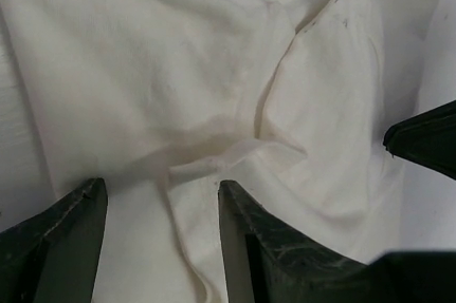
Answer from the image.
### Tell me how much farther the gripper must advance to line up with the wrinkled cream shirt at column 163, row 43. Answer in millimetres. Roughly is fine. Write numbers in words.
thirty-four millimetres

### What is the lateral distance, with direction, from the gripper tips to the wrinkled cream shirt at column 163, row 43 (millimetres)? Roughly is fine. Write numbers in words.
right: one millimetre

